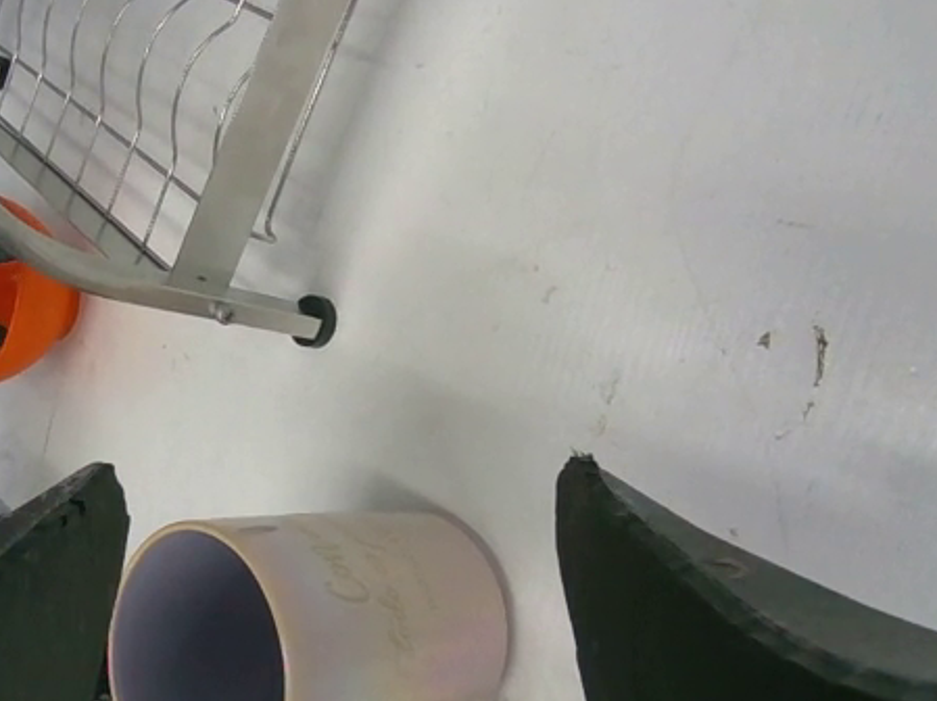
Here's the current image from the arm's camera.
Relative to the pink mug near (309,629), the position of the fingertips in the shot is higher.
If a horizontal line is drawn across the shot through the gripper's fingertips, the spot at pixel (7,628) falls below it.
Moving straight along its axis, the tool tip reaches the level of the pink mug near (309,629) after 0.9 in.
